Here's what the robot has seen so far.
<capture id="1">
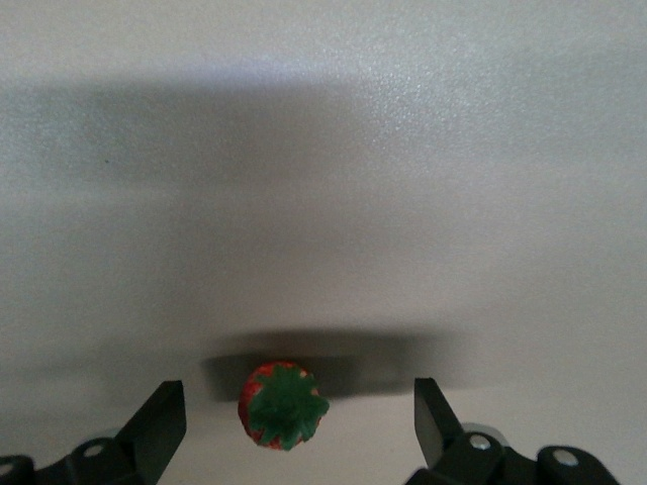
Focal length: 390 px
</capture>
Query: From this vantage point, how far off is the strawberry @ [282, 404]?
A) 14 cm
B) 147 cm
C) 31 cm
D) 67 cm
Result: A
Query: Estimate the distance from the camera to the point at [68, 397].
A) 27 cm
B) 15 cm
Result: B
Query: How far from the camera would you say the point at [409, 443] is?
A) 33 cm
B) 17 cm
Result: B
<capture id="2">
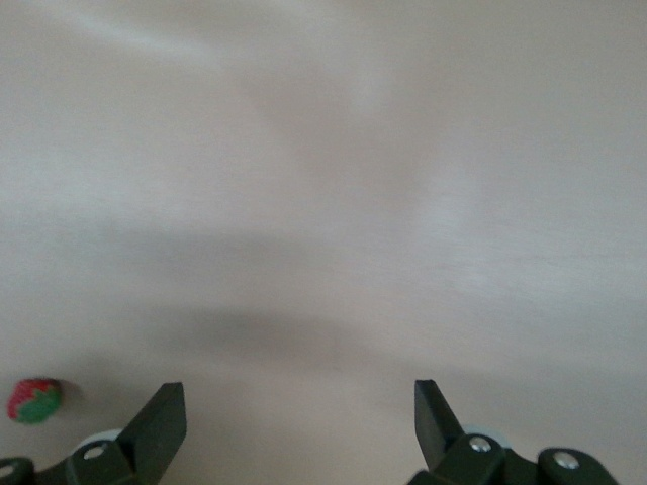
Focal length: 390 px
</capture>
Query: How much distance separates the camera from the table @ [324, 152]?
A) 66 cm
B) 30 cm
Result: B
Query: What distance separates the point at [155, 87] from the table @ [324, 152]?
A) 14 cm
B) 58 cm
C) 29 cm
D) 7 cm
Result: A
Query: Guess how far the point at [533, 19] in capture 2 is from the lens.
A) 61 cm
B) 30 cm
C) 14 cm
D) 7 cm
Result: B
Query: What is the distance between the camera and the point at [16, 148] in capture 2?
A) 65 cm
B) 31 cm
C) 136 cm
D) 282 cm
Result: B
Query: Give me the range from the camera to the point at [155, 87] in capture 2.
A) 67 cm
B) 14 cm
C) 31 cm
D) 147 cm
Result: C
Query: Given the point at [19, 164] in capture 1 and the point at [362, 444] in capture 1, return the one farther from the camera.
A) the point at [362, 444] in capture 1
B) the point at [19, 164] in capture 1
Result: A
